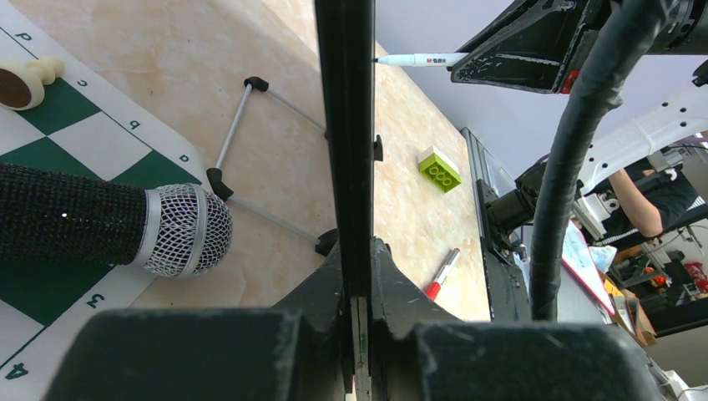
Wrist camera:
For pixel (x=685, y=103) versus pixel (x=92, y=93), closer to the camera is pixel (x=92, y=93).
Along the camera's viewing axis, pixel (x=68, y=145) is 7.8 inches out.
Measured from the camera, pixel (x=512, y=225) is 24.7 inches away.
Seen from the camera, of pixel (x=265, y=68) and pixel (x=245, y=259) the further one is pixel (x=265, y=68).
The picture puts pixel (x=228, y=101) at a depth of 12.4 inches.
